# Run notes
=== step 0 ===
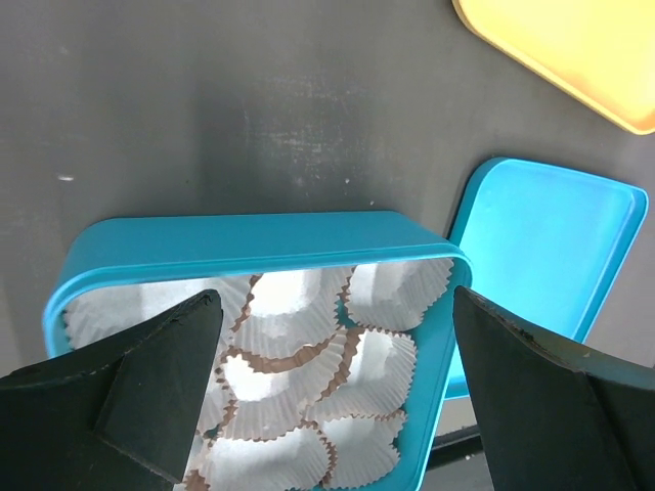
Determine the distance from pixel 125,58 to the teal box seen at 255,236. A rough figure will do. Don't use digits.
three inches
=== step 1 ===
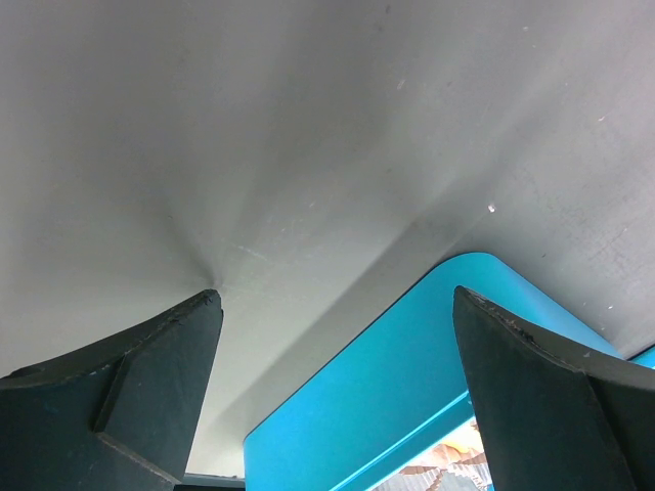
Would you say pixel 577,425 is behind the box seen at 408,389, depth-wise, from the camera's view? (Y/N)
N
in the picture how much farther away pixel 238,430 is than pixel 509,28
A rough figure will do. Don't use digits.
four inches
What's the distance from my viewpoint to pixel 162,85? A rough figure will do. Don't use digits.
four inches
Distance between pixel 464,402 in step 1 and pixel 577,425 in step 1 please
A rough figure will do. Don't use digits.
three inches
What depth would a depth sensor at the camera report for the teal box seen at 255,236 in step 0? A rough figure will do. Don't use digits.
seven inches
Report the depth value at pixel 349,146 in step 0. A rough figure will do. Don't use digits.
eight inches
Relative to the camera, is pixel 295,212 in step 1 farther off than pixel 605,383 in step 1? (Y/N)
Y
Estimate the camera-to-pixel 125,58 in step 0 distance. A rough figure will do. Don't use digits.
six inches
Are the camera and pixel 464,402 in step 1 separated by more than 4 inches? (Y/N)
Y
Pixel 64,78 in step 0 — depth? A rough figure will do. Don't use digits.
six inches
